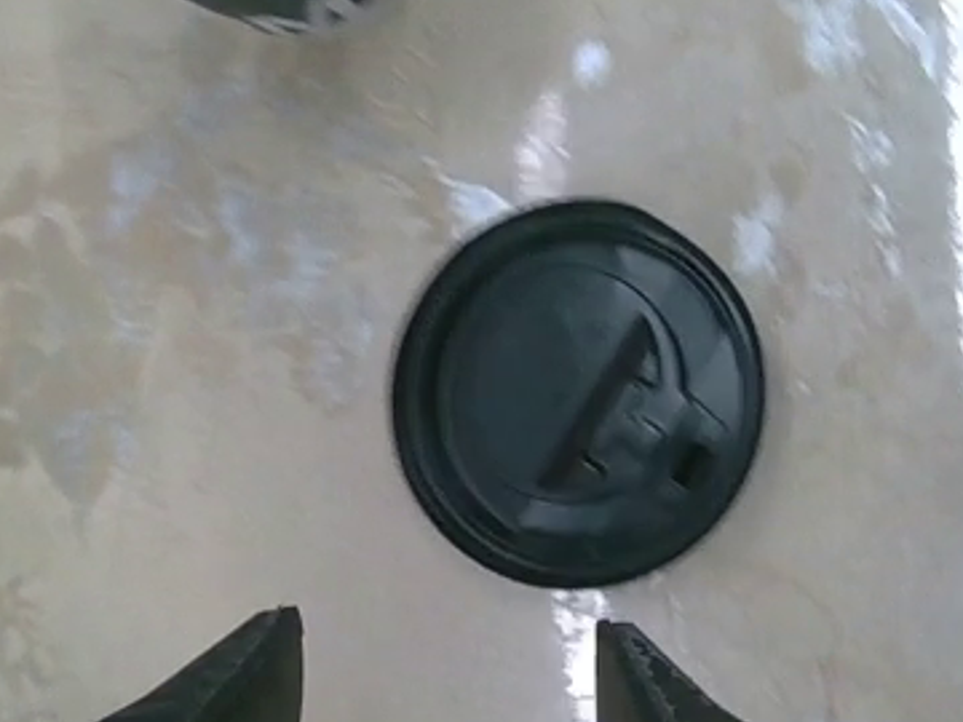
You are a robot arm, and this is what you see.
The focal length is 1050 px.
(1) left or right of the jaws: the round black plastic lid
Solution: right
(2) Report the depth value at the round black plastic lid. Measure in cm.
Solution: 26.2
